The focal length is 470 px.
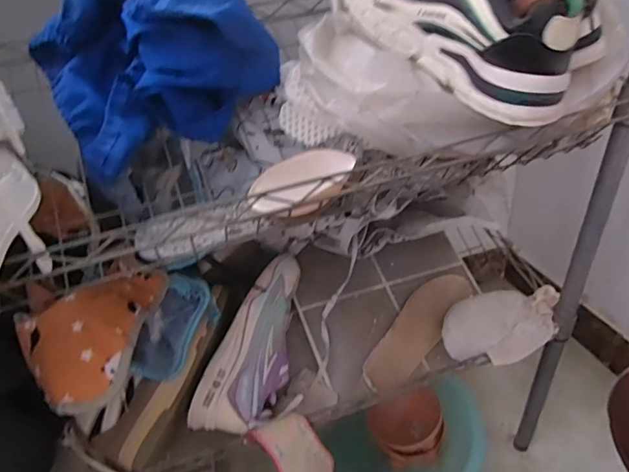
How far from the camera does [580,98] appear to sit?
18.72 inches

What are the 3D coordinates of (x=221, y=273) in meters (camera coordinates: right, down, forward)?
(-0.135, 0.055, 0.684)

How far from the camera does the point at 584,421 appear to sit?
2.947 ft

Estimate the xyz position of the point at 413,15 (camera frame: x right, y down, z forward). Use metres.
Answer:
(0.094, -0.210, 0.455)

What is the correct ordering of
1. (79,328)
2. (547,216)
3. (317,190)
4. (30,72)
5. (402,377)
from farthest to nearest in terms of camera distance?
1. (547,216)
2. (402,377)
3. (30,72)
4. (79,328)
5. (317,190)

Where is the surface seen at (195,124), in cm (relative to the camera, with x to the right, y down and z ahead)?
(-13.6, -12.7, 53.7)

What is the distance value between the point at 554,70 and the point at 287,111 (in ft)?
0.895

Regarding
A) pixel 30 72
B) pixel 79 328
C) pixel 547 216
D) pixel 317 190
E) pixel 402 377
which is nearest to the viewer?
pixel 317 190

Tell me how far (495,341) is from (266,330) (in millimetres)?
320

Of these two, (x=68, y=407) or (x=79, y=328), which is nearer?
(x=68, y=407)

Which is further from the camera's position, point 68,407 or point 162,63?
point 162,63

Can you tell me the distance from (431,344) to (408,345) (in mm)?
40

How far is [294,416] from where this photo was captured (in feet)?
1.927

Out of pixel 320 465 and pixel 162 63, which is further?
pixel 320 465

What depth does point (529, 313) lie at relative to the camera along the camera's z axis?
2.296 ft

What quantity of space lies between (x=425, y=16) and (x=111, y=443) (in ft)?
1.886

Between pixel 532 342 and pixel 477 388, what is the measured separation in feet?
1.240

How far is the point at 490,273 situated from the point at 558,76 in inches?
36.56

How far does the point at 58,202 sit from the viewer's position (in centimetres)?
51.0

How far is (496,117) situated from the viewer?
43.7 cm

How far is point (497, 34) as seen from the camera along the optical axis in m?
0.403

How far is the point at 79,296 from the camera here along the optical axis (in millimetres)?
515

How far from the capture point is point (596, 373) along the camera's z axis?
41.74 inches
